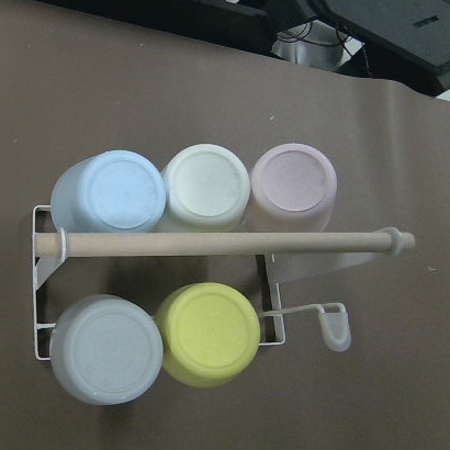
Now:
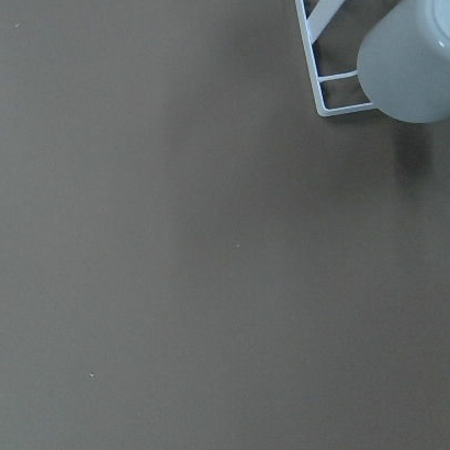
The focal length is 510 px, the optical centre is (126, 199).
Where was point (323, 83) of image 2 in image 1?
[41, 330]
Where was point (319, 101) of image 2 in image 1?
[35, 348]
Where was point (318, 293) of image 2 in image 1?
out of view
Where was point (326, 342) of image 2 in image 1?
out of view
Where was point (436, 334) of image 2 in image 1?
out of view
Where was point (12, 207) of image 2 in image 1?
out of view
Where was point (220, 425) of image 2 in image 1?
out of view
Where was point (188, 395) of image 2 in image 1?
out of view
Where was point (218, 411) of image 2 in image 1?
out of view
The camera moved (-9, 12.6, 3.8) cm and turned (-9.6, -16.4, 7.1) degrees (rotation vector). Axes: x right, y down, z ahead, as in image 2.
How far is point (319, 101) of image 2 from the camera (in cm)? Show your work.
Same point in image 1: (35, 348)
Lens distortion: small
With the camera's turn undone = (35, 348) rotated by (9.6, 16.4, -7.1) degrees = (196, 259)
Disparity in y = 259 - 101 = 158 px
Pixels from centre = 259 - 199 = 60 px
Depth = (focal length * move down - pixels from centre * move ahead) / disparity = (510 * 12.6 - 60 * 3.8) / 158 = (6426 - 228) / 158 = 6198 / 158 = 39.2 cm
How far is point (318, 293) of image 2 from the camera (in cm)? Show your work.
Same point in image 1: out of view, so can't triangulate
Depth by eye: about 38.9 cm
